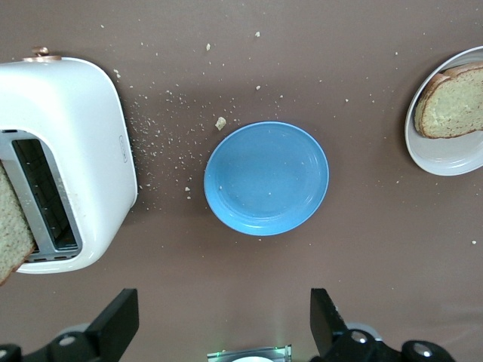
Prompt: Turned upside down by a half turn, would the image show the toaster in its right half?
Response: yes

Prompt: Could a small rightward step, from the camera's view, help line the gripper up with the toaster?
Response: no

